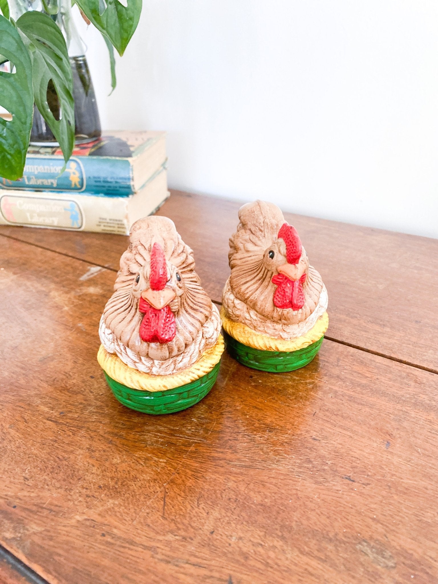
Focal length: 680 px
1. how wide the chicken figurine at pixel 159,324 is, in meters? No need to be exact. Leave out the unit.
0.07
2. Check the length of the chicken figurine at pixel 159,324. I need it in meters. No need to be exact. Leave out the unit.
0.11
